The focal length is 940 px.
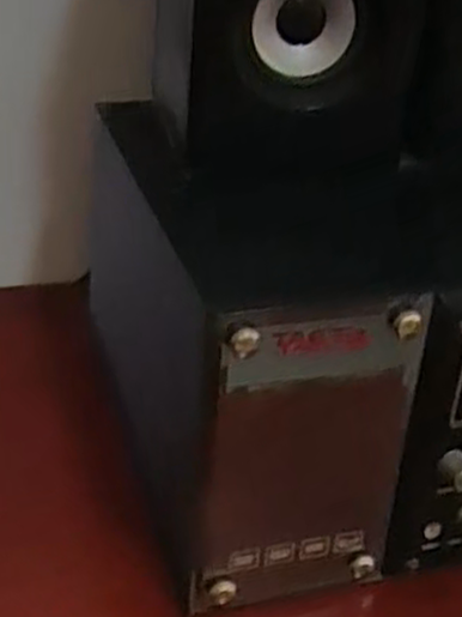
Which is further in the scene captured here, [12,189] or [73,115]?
[12,189]

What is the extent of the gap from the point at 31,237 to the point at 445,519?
1.391ft

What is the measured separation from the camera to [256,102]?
0.489m

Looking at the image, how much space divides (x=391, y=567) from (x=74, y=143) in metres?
0.362

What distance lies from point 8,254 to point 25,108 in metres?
0.178

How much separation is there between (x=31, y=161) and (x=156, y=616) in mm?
354

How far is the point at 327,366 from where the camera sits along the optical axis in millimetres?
632

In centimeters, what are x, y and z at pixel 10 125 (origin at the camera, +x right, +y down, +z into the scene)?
(-15.3, -12.7, 64.0)

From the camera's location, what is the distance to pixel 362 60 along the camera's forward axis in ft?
1.621

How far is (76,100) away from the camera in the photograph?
623 mm

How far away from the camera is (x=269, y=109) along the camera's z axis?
0.491 meters

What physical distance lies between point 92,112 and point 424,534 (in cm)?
33.9

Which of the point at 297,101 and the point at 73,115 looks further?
the point at 73,115

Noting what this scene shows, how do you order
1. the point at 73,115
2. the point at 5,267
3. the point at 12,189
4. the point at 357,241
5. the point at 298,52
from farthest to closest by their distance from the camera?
the point at 5,267, the point at 12,189, the point at 73,115, the point at 357,241, the point at 298,52

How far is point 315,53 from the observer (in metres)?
0.489

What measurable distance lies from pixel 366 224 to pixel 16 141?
10.42 inches

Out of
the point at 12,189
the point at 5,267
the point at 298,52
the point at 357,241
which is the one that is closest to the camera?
the point at 298,52

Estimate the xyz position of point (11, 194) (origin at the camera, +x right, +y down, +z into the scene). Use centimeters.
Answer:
(-16.8, -8.7, 71.2)

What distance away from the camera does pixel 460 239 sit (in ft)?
1.915

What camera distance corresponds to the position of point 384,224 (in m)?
0.557

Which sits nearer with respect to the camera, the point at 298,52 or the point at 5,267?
the point at 298,52

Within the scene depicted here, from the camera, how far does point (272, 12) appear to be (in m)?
0.469

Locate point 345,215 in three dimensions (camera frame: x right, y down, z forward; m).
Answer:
(0.065, -0.053, 0.535)
